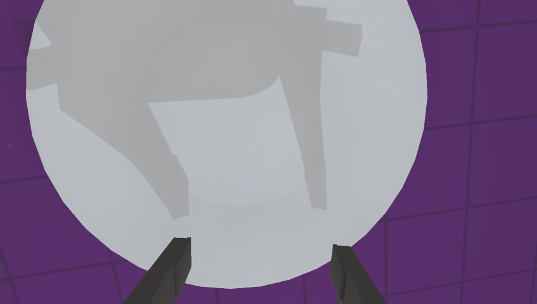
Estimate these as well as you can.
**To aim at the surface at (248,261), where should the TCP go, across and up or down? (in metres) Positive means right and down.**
[-0.007, 0.016]

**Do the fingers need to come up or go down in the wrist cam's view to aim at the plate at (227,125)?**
up

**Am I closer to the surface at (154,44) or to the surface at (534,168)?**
surface at (154,44)

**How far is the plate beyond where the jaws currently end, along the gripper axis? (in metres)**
0.031

